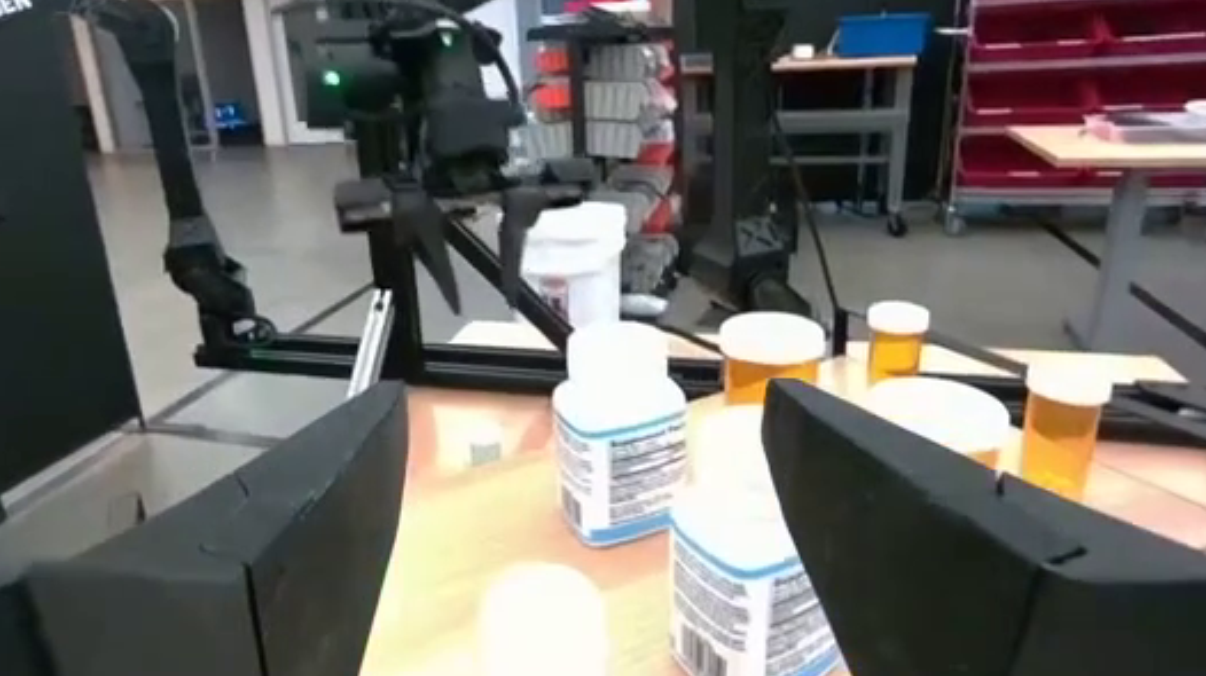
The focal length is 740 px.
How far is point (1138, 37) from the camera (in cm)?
343.6
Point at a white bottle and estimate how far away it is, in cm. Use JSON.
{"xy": [617, 402], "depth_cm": 28.2}
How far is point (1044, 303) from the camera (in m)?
2.951
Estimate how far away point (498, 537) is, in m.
0.307
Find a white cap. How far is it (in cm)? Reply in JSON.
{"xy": [776, 338], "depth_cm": 32.8}
